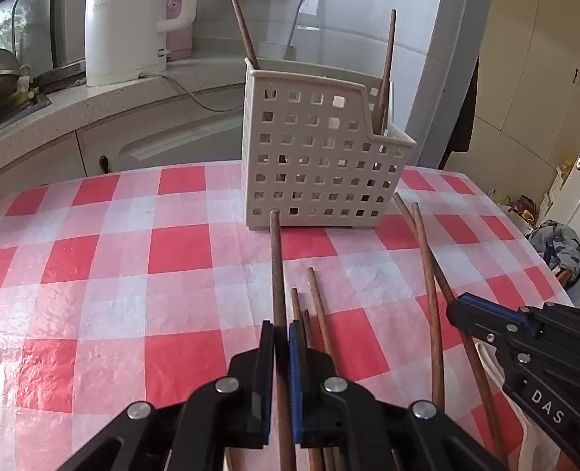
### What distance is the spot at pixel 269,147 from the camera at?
8.3 inches

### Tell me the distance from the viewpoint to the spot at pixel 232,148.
24.1 inches

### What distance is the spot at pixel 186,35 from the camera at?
20.0 inches

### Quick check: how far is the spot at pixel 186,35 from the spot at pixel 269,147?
21.3 inches

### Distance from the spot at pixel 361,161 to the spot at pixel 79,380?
10.8 inches

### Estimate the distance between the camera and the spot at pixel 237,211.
11.3 inches

